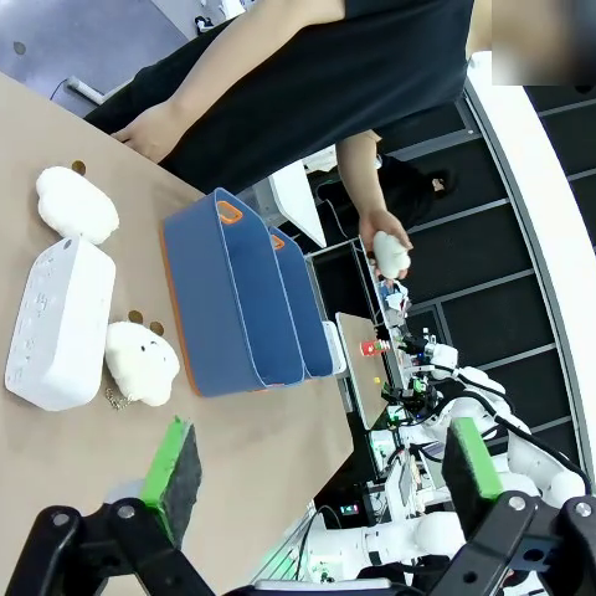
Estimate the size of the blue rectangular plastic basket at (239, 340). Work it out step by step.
Actual size ~ 25.3 cm
Edges: (203, 199), (251, 390)
Size in pixels = sqrt((251 - 203)**2 + (390 - 199)**2) = 197 px
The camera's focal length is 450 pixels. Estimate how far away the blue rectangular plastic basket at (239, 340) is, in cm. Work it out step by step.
Depth = focal length * actual size / size in pixels = 450 * 25.3 / 197 = 57.8 cm
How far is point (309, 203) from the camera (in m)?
1.818
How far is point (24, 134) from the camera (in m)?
0.370
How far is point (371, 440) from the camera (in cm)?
229.1
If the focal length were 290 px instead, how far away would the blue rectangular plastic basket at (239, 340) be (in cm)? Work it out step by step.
Depth = focal length * actual size / size in pixels = 290 * 25.3 / 197 = 37.2 cm
